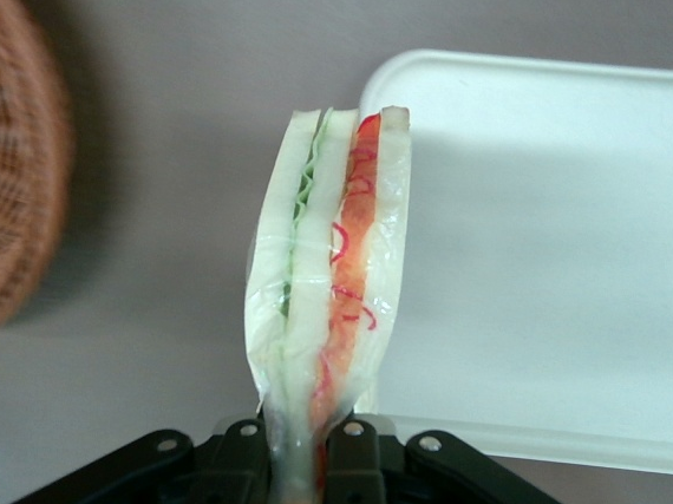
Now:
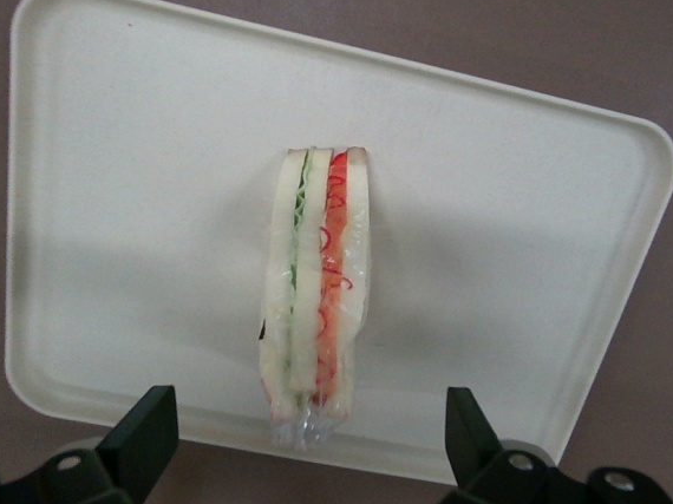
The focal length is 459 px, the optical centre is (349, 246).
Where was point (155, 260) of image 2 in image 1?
[476, 298]
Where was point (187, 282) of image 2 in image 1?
[505, 315]
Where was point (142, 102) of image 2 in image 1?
[475, 155]
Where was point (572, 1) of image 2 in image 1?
out of view
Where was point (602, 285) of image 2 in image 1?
out of view
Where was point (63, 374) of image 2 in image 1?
[382, 403]
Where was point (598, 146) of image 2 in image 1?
out of view
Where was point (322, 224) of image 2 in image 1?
moved
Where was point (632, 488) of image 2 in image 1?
on the gripper
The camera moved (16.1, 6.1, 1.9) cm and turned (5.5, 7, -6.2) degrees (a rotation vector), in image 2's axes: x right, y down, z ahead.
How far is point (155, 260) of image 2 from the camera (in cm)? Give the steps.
Match in image 1: (476, 298)
Lens distortion: small
Without the rotation = (476, 298) rotated by (-5.5, -7, 6.2) degrees = (410, 352)
Disparity in x = 410 - 155 = 255 px
Pixels from centre = 410 - 349 = 61 px
Depth = (focal length · move right - pixels from centre · move ahead) / disparity = (459 · 16.1 - 61 · 1.9) / 255 = (7389.9 - 115.9) / 255 = 7274 / 255 = 28.5 cm
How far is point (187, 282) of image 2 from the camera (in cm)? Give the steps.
Match in image 1: (505, 315)
Lens distortion: small
Without the rotation = (505, 315) rotated by (-5.5, -7, 6.2) degrees = (437, 371)
Disparity in x = 437 - 187 = 250 px
Pixels from centre = 437 - 349 = 88 px
Depth = (focal length · move right - pixels from centre · move ahead) / disparity = (459 · 16.1 - 88 · 1.9) / 250 = (7389.9 - 167.2) / 250 = 7222.7 / 250 = 28.9 cm
